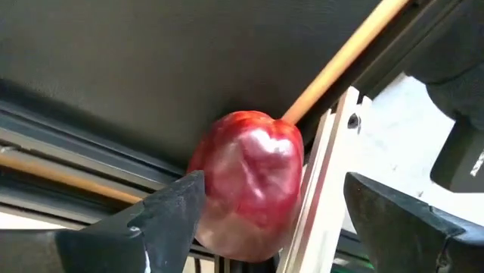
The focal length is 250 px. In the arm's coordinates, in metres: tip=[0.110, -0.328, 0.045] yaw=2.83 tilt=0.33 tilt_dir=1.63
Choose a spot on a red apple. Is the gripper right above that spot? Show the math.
Red apple: pixel (247, 182)
Spot straight below the gripper: (257, 146)
Error right in the picture ≈ -0.007 m
Error up in the picture ≈ -0.014 m
Picture right, in the arm's axes = (cos(yaw), sin(yaw)) = (cos(2.83), sin(2.83)) = (-0.952, 0.307)
Picture up, in the arm's axes = (-sin(yaw), cos(yaw)) = (-0.307, -0.952)
Move = error right × picture right + error up × picture up = -0.007 × (-0.952, 0.307) + (-0.014) × (-0.307, -0.952) = (0.011, 0.011) m
Goal = tip + move = (0.110, -0.328) + (0.011, 0.011) = (0.121, -0.317) m
Distance to move = √(0.011² + 0.011²) = 0.016 m
Lined up (within 0.02 m)? 0.016 < 0.02, so yes
